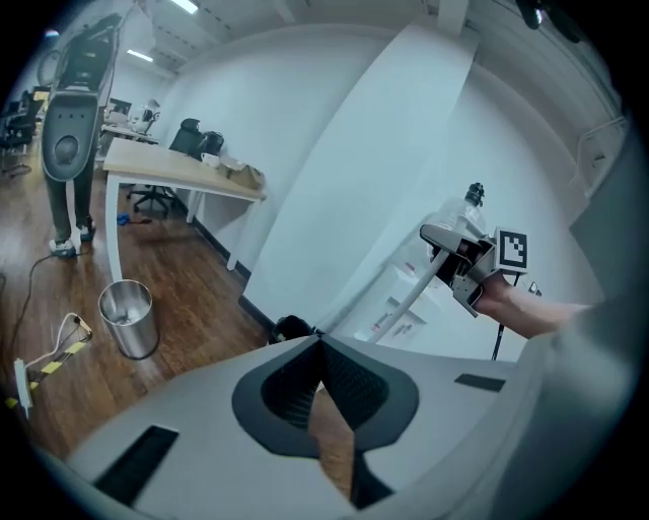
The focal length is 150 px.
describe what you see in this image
A fisheye view of an office with a wood floor, a light desk, a metal bin and a person standing at left, while an arm at right holds a device with a black-and-white square marker.
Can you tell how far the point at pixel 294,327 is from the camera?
About 871 mm
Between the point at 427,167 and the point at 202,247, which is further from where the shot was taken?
The point at 202,247
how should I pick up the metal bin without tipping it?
Grip it by the rim and lift slowly, keeping it upright.
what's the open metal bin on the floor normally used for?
holding trash
